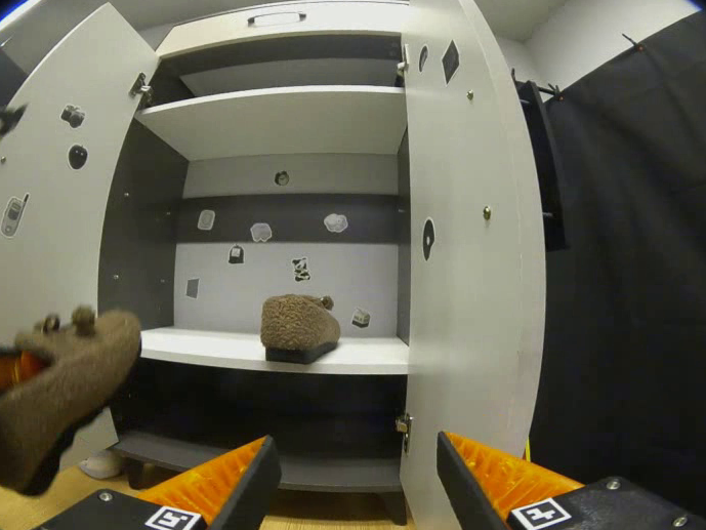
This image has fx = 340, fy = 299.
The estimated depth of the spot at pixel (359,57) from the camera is 21.3 inches.
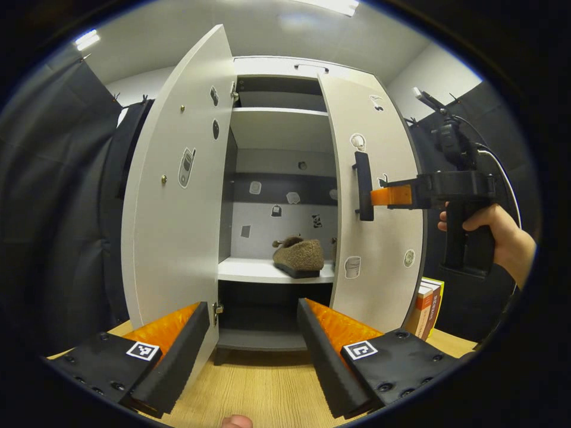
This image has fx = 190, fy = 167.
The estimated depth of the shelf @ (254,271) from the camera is 15.8 inches.
